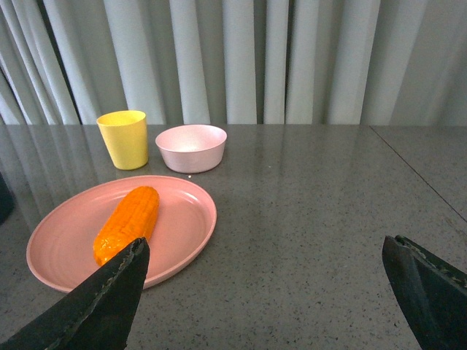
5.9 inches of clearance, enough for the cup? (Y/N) Y
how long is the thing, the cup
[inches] 4.1
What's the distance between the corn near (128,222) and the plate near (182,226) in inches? 3.0
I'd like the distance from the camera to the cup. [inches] 18.1
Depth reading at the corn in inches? 11.6
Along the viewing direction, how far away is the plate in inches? 14.0
